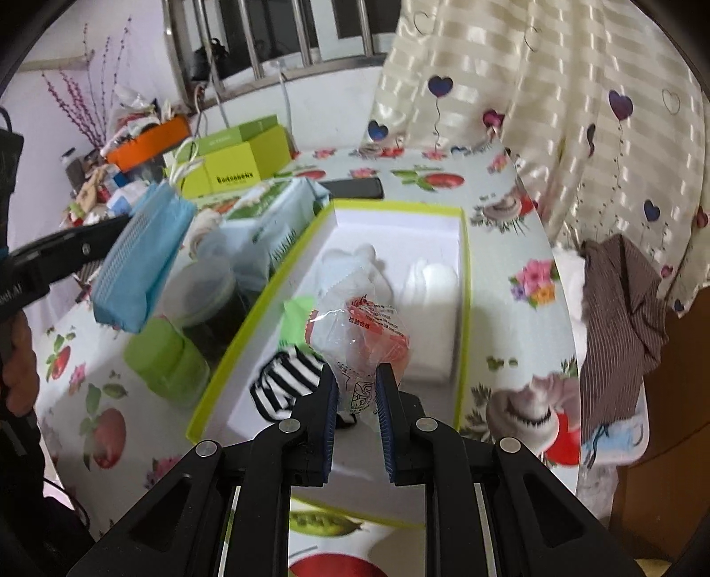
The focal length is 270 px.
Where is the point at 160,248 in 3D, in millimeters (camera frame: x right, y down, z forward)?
(-99, -28, 113)

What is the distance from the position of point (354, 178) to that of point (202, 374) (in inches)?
15.09

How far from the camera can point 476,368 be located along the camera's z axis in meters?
0.179

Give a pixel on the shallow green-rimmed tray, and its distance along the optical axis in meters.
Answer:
(464, 284), 0.199 meters

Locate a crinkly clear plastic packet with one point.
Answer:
[359,337]

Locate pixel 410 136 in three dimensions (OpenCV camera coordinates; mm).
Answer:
(112, -331, 469)

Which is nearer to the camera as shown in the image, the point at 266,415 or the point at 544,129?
the point at 266,415

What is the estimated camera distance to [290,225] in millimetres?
255

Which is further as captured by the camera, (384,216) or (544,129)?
(544,129)

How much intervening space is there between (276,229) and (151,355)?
15.5cm

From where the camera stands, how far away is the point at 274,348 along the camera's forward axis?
8.23 inches

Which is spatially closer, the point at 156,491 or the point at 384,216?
the point at 156,491

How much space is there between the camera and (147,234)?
0.106 meters

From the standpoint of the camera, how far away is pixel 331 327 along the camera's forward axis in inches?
4.75

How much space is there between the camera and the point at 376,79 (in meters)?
0.407

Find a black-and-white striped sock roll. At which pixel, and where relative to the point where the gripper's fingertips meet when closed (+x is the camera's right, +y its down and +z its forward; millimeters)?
(284, 384), offset (-43, 12, 24)

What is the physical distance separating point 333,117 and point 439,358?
55.9cm

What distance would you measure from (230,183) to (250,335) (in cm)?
42.6

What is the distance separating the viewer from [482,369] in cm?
17.8

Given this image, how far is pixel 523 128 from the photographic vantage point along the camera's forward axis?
35.7 centimetres
